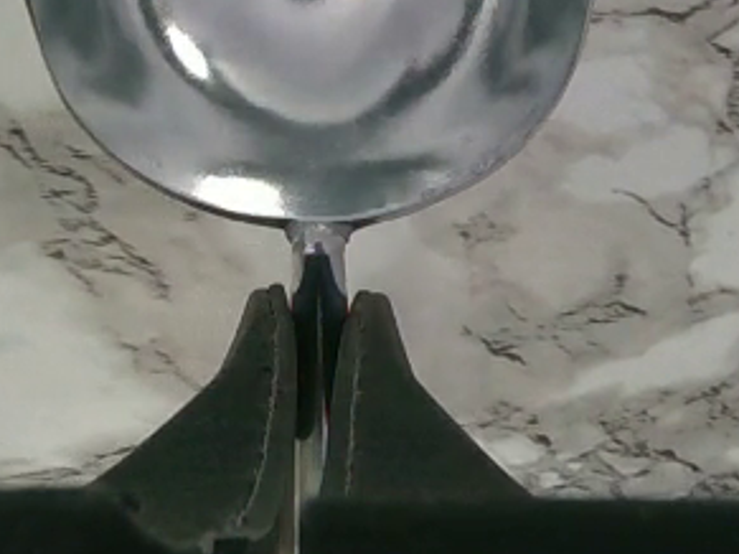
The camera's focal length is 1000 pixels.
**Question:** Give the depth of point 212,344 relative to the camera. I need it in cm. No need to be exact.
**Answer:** 18

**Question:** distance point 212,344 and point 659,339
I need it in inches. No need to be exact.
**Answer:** 3

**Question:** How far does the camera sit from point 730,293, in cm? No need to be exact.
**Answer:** 20

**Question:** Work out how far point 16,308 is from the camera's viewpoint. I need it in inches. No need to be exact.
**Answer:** 7

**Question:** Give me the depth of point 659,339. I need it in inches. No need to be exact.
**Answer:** 8

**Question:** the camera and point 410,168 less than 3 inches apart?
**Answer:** No.

